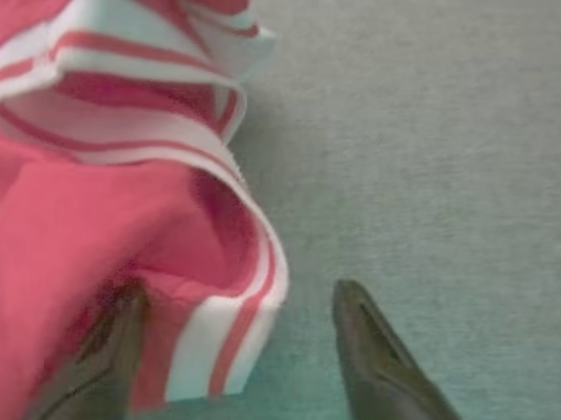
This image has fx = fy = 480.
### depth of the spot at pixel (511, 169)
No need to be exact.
about 0.17 meters

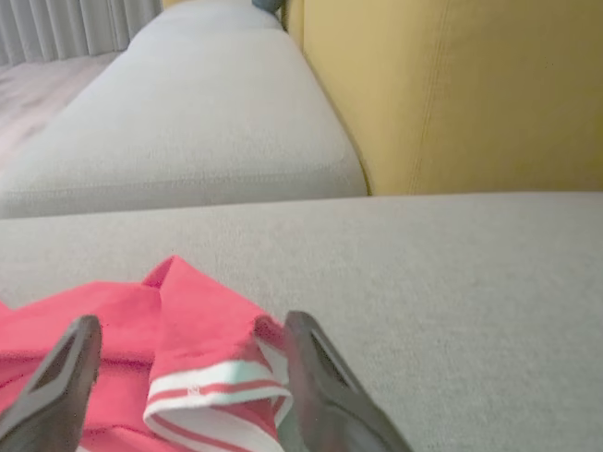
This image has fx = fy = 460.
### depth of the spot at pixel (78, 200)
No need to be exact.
about 0.60 meters

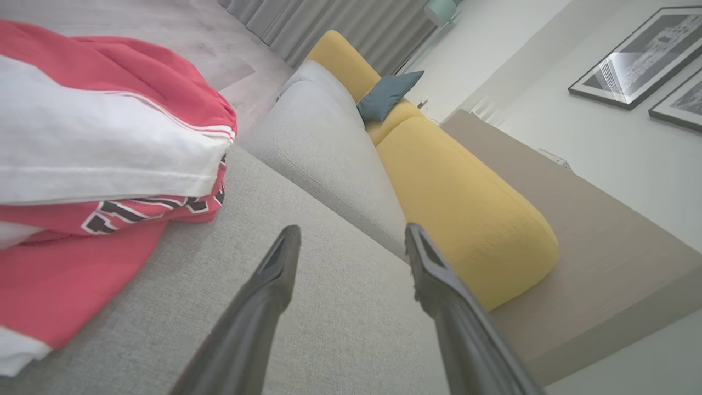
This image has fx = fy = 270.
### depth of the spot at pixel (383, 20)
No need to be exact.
about 3.19 meters

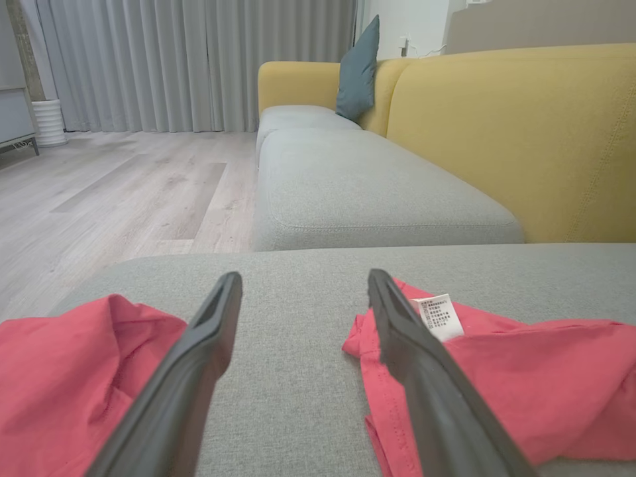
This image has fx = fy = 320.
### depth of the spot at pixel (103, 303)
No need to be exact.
about 0.20 meters

